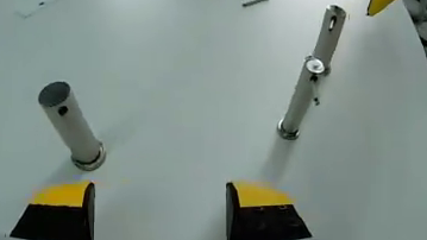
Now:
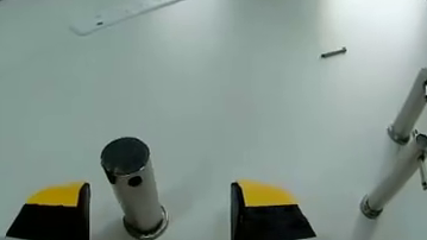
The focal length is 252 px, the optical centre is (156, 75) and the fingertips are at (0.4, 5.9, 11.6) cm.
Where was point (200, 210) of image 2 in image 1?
[130, 142]
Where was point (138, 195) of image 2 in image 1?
[69, 124]
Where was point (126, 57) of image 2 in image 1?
[67, 29]
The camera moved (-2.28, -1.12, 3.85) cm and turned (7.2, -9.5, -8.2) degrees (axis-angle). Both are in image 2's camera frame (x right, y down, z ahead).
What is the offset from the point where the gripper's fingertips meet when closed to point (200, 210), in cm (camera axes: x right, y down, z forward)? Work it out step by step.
Match in image 1: (130, 142)
Lens distortion: too large to triangulate
Estimated depth ≈ 12.9 cm
Right of the camera ≈ 2.5 cm
Down from the camera ≈ 7.9 cm
Offset = (right, down, depth) - fingertips = (2.5, 7.9, 12.9) - (0.4, 5.9, 11.6) = (2.1, 2.0, 1.3) cm
Between the fingers? no
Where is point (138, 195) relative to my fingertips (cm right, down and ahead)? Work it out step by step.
Match in image 1: (69, 124)
Lens distortion: too large to triangulate
Estimated depth ≈ 9.5 cm
Right of the camera ≈ -0.7 cm
Down from the camera ≈ 5.0 cm
Offset = (right, down, depth) - fingertips = (-0.7, 5.0, 9.5) - (0.4, 5.9, 11.6) = (-1.1, -0.9, -2.1) cm
Between the fingers? yes
